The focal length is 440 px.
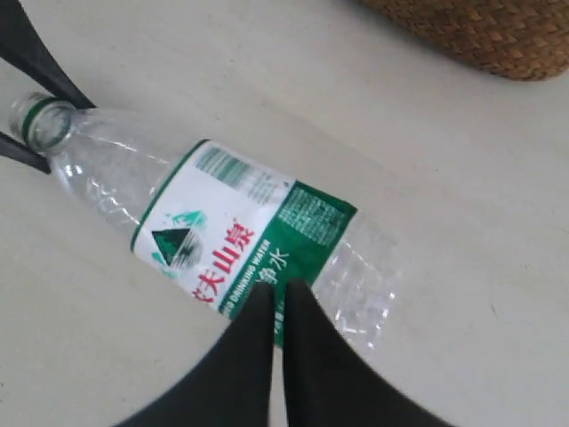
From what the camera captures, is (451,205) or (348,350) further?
(451,205)

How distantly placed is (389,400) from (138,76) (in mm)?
282

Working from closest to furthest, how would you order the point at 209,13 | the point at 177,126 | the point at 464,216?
the point at 464,216 < the point at 177,126 < the point at 209,13

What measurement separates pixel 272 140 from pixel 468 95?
5.05 inches

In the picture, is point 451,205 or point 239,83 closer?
point 451,205

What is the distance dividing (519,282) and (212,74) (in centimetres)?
22.5

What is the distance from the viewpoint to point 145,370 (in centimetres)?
23.4

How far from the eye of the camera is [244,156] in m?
0.274

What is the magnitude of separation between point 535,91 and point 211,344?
24.9 centimetres

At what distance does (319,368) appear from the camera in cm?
7.5

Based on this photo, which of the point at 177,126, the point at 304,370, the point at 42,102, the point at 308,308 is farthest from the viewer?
the point at 177,126

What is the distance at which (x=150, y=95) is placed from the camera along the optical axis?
0.293 metres

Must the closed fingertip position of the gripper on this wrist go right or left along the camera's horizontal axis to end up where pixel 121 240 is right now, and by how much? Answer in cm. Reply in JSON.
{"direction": "left", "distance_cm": 9.5}

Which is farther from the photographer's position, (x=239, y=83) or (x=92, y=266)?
(x=239, y=83)

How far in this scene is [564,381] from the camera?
22.2 centimetres

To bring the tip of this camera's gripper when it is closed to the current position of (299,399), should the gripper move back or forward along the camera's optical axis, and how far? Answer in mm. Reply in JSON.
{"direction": "back", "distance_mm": 50}

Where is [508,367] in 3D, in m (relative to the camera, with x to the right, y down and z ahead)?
(0.115, 0.088, 0.226)

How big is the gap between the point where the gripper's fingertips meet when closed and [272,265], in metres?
0.064

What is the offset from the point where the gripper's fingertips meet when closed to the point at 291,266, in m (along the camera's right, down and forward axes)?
(0.004, -0.002, 0.064)

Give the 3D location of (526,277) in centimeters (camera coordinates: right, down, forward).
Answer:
(13.3, 4.5, 24.1)

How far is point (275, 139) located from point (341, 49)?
0.263ft

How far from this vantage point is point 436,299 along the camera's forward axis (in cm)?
23.9

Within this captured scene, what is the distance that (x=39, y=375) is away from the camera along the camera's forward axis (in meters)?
0.236

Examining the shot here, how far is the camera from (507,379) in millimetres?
224

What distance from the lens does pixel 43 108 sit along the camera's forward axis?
23.0 centimetres

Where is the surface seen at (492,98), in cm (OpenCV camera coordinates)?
(13.2, -6.1, 27.9)

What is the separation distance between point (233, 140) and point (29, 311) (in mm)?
152
